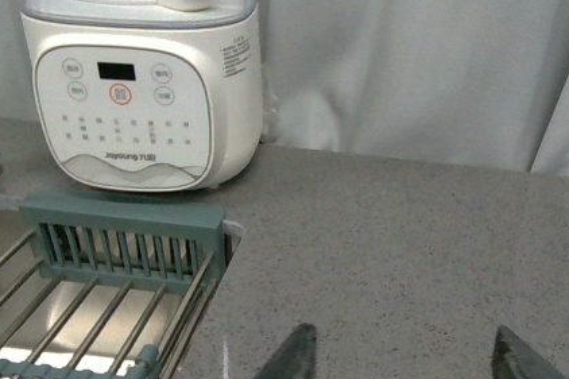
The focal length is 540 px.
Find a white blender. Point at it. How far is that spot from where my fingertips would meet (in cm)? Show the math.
Where the fingertips would meet: at (401, 339), depth ~ 10.2 cm
White blender: at (139, 19), depth ~ 43.9 cm
Ahead = object depth - fingertip depth = 43.9 - 10.2 = 33.7 cm
Right of the fingertips ~ -18.1 cm
Down from the fingertips ~ -20.2 cm
Total distance = sqrt(ahead**2 + right**2 + down**2) = sqrt(33.7**2 + (-18.1)**2 + (-20.2)**2) = 43.3 cm
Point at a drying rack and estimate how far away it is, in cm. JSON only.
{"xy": [119, 274], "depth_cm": 54.6}
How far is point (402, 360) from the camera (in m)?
0.379
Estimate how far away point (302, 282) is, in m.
0.447
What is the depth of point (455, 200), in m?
0.581
